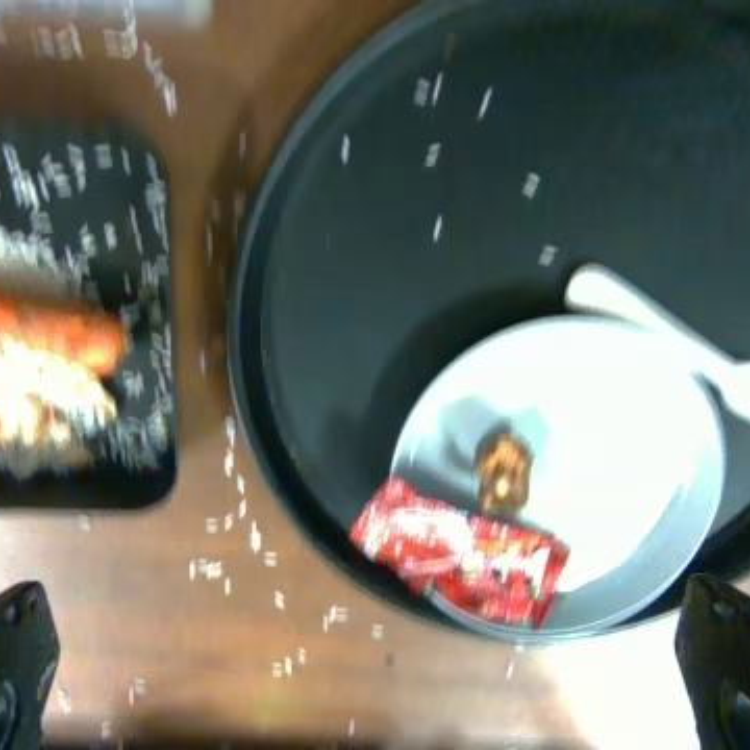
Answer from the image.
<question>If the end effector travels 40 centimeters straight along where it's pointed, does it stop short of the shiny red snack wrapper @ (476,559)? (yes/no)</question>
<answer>no</answer>
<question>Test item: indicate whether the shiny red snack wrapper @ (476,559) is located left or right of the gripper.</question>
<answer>right</answer>
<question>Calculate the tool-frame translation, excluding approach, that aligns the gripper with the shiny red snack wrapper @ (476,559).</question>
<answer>right 5.8 centimeters and down 18.7 centimeters</answer>
